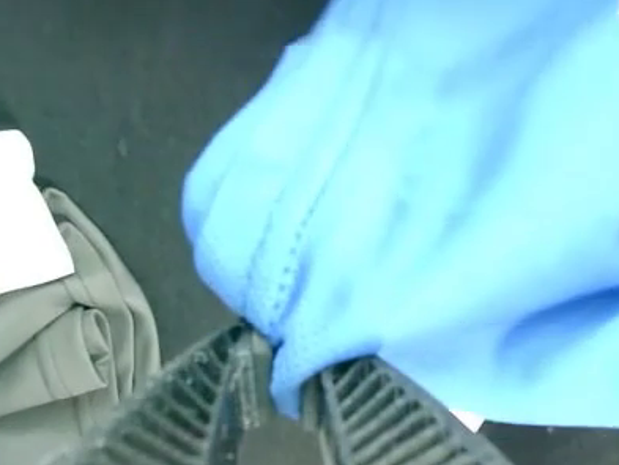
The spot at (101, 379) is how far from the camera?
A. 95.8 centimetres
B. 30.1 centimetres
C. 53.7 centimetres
B
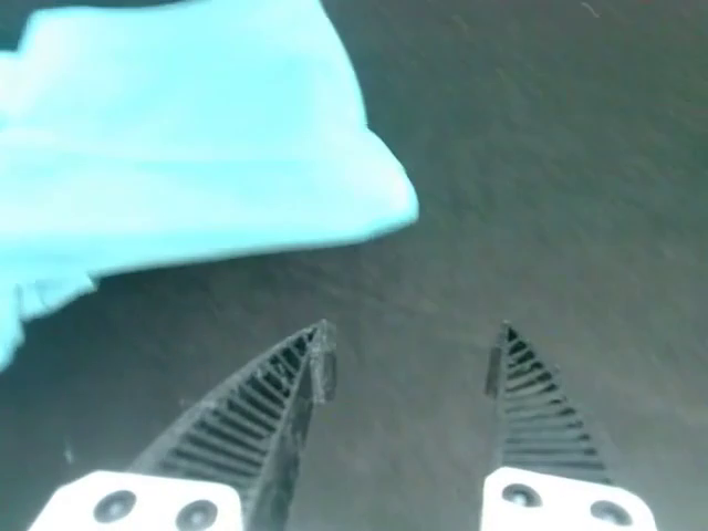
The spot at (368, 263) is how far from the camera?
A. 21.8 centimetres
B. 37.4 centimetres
A
